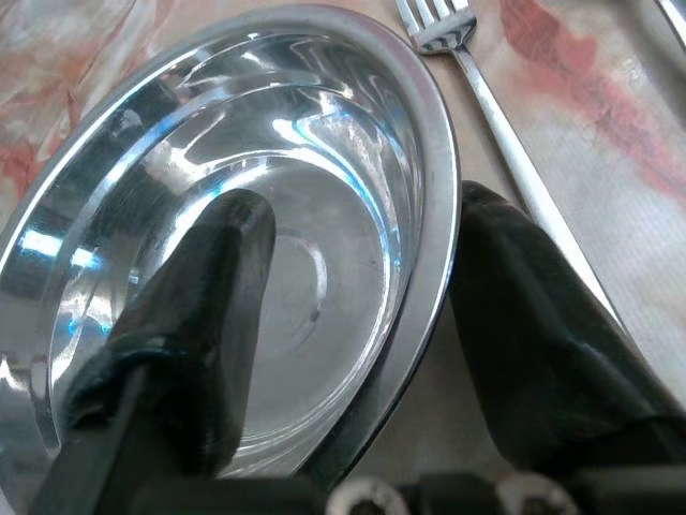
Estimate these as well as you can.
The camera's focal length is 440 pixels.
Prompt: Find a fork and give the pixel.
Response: (505,138)

